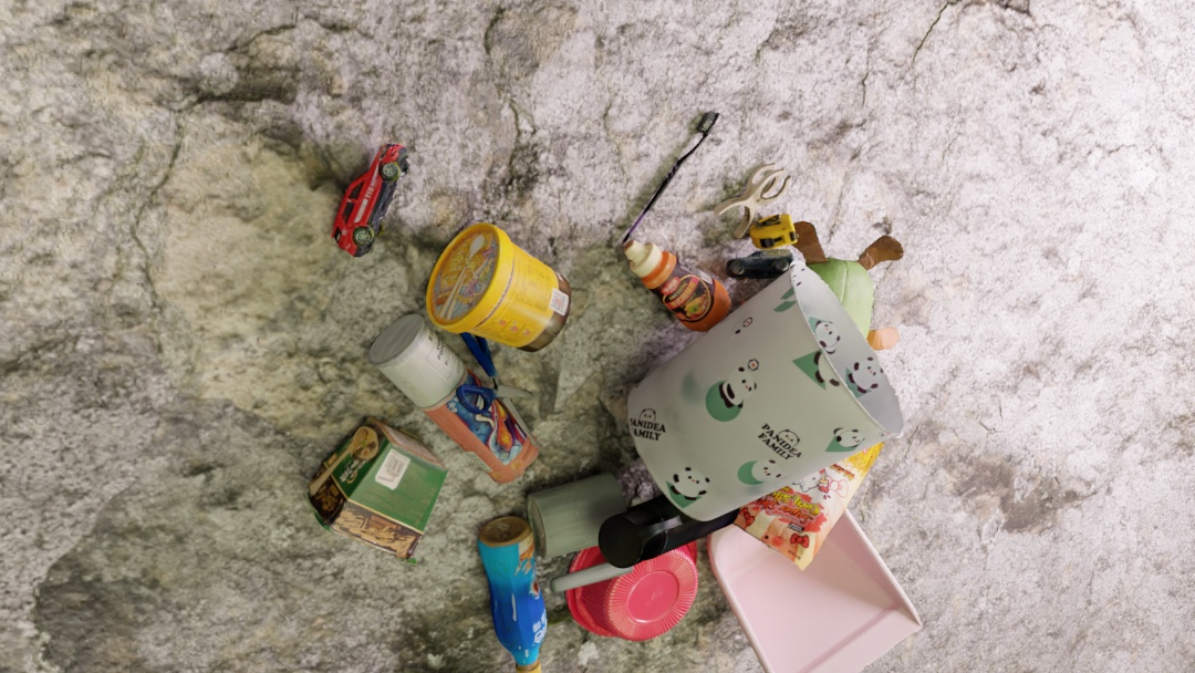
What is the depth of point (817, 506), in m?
1.30
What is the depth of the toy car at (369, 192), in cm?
100.9
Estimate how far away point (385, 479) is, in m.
1.02
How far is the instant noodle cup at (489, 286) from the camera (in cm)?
107.7
